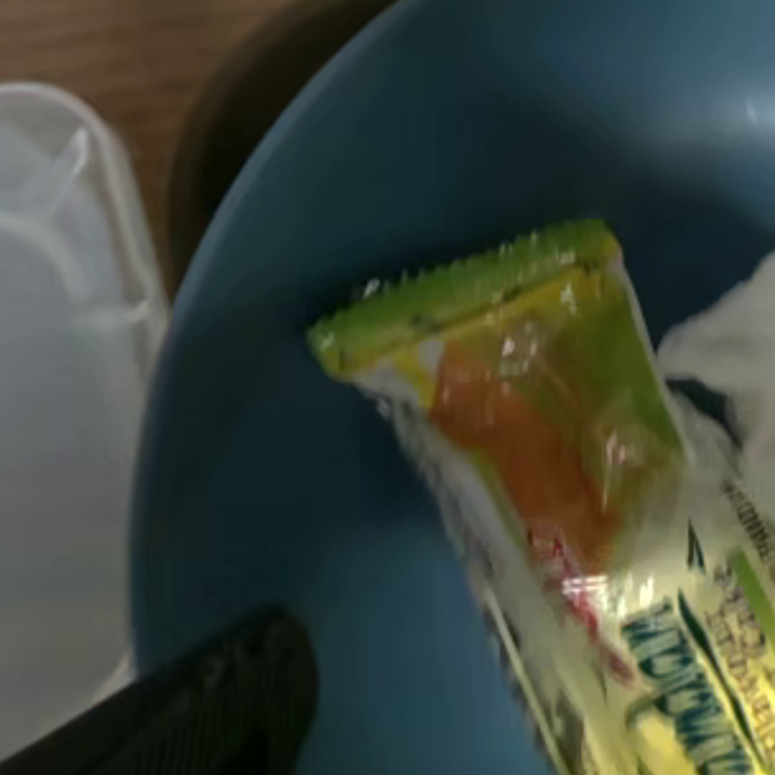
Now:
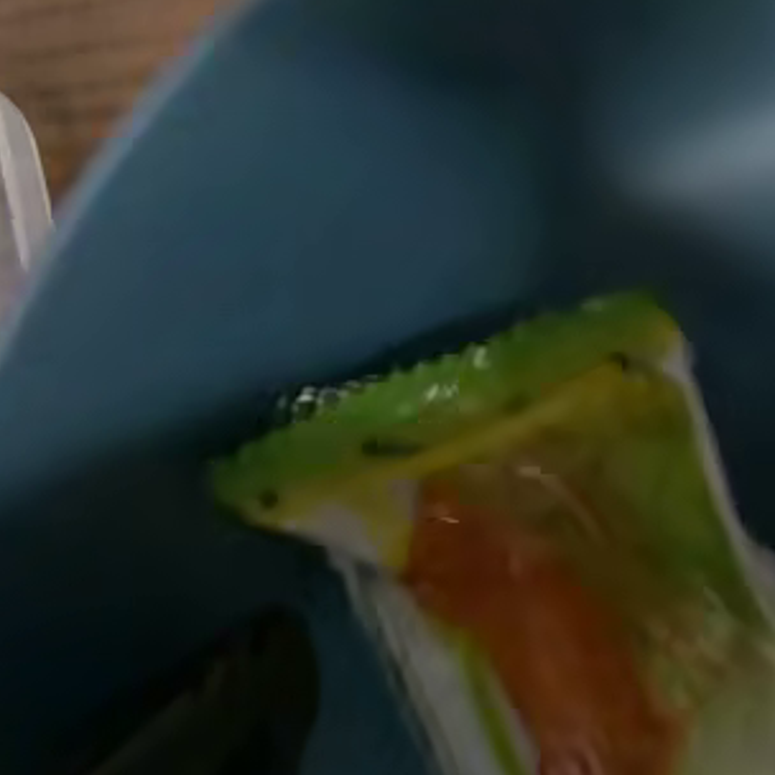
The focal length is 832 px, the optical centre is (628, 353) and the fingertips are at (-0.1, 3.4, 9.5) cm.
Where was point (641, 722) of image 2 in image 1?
[594, 514]
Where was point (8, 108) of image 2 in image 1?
[109, 132]
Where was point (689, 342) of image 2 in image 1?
[623, 254]
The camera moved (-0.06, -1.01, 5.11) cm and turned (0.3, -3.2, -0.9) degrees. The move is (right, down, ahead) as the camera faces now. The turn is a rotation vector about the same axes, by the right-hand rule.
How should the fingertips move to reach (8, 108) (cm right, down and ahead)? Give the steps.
Same point in image 1: (109, 132)
Lens distortion: small
Corrected for the turn = (109, 132) rotated by (-0.3, 3.2, 0.9) degrees = (175, 136)
Parallax in x = 175 - 8 = 167 px
Pixels from centre = 175 - 628 = -453 px
Depth = (focal length × move right - pixels from centre × move ahead) / parallax = (832 × (-0.06) - (-453) × 5.11) / 167 = (-49.92 - (-2314.83)) / 167 = 2264.91 / 167 = 13.6 cm
Right of the camera = (x - centre x) × depth / focal length = (8 - 628) × 13.6 / 832 = -10.1 cm
Down from the camera = (y - centre y) × depth / focal length = (108 - 353) × 13.6 / 832 = -4.0 cm
From the fingertips = (right, down, depth) - fingertips = (-10.1, -4.0, 13.6) - (-0.1, 3.4, 9.5) = (-10.0, -7.4, 4.1) cm
If I closed now, would that point be between the fingertips? no
